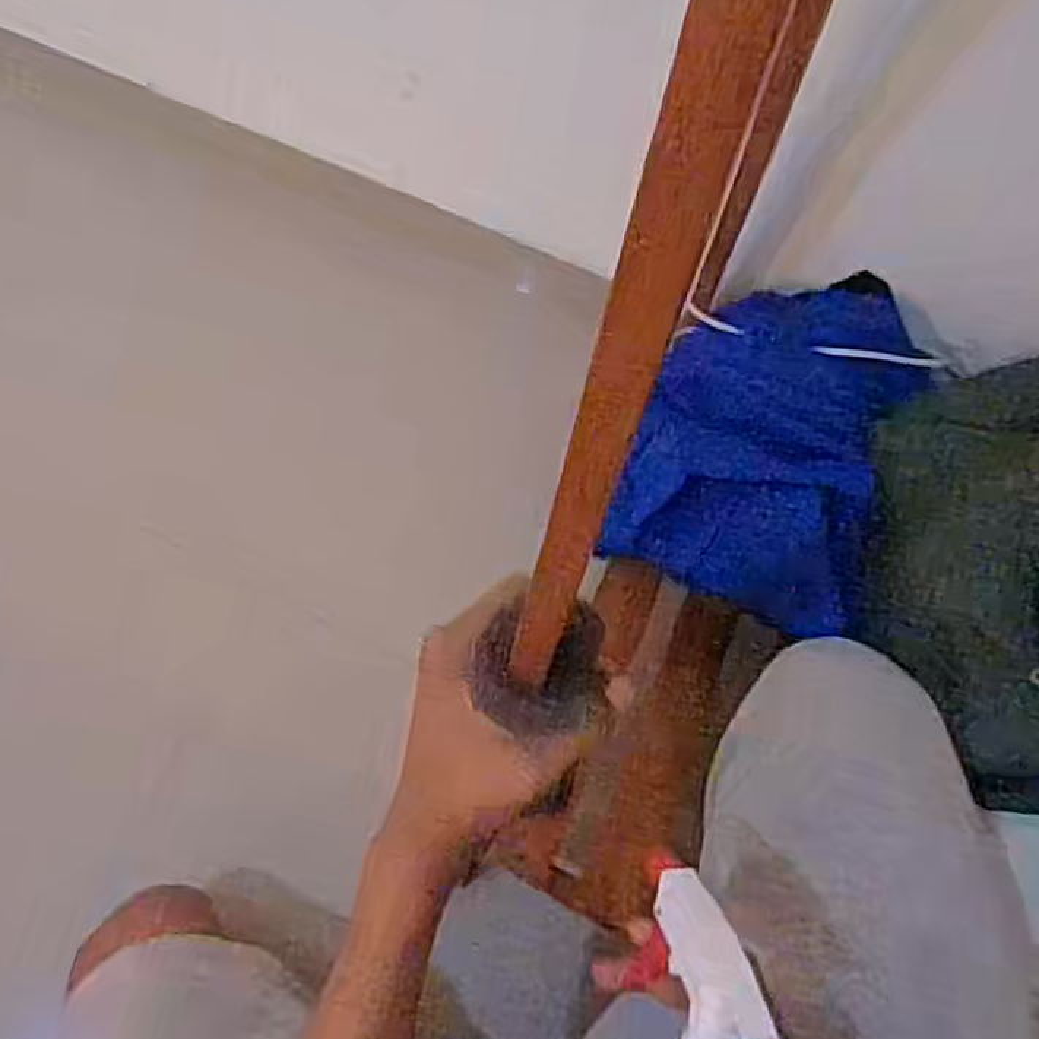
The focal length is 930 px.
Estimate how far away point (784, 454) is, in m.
0.690
